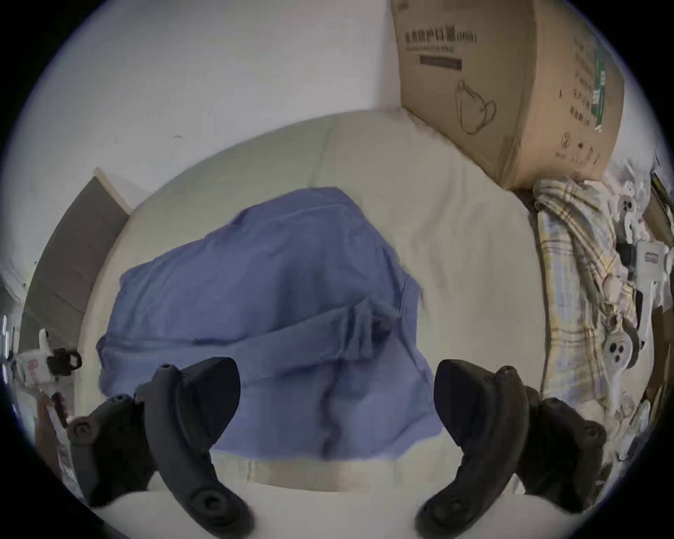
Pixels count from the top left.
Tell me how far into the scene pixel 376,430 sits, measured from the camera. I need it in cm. 13.8
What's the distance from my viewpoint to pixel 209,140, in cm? 60.4
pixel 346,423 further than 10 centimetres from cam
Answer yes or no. Yes.
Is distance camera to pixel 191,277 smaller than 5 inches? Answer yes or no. No.
